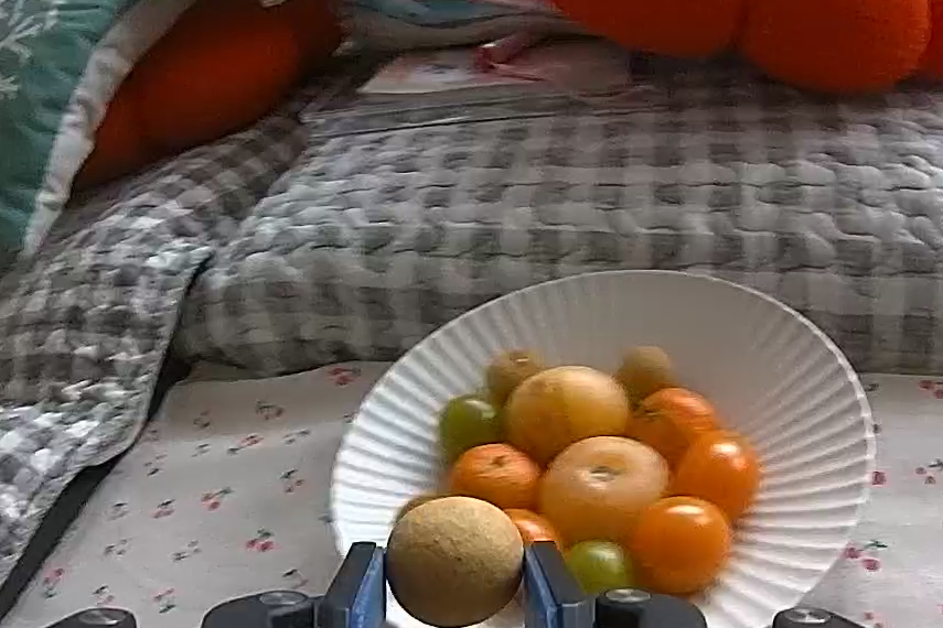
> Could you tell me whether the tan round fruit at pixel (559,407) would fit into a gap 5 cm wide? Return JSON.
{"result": true}
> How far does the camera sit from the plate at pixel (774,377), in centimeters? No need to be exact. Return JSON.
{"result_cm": 32}
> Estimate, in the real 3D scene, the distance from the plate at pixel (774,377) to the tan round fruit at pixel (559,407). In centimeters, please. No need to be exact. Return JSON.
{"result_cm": 9}
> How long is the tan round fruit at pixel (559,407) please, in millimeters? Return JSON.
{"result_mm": 50}
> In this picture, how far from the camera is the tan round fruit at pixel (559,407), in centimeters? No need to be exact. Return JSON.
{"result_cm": 32}
